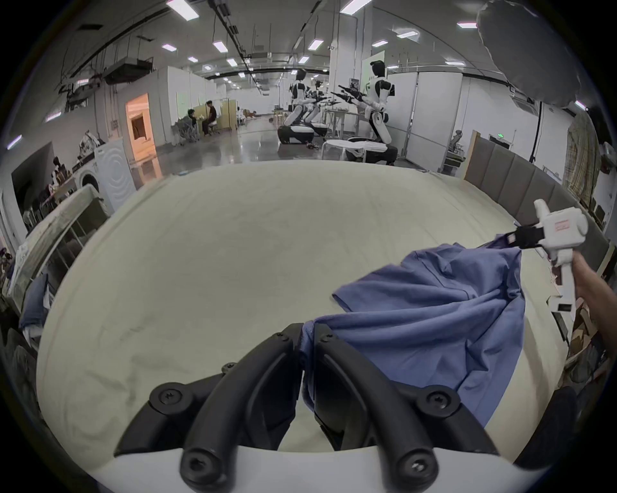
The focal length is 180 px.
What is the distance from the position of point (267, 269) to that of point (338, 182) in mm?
422

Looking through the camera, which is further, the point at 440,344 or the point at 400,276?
the point at 400,276

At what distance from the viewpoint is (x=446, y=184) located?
0.754 meters

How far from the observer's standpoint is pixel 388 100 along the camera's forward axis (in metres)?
2.828

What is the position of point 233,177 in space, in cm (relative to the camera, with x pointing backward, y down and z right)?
(-60.7, -25.8, -27.8)

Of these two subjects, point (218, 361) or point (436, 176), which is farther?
point (436, 176)

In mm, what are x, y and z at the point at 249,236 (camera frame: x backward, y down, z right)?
(-351, -21, -118)

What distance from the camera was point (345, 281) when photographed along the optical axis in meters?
0.276

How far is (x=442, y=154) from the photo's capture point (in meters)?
2.013

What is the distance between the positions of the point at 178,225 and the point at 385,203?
562 mm

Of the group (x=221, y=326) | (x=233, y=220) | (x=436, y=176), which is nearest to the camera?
(x=221, y=326)

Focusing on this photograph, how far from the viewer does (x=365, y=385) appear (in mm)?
61

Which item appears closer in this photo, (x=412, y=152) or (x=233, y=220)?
(x=233, y=220)

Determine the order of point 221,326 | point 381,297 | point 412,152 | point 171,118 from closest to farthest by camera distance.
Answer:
point 221,326 < point 381,297 < point 412,152 < point 171,118

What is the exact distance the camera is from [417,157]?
8.501 ft

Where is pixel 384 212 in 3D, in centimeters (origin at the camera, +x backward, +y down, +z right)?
(-44.8, -9.2, 19.9)

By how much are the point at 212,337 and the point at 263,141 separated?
179.70 inches

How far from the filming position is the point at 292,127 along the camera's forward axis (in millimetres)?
3047

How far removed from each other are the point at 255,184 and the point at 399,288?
0.509 meters

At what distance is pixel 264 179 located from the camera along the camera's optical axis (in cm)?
58.8

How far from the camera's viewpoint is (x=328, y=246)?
0.337 meters

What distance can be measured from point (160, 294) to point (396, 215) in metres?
0.549

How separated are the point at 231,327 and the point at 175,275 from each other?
0.508 feet
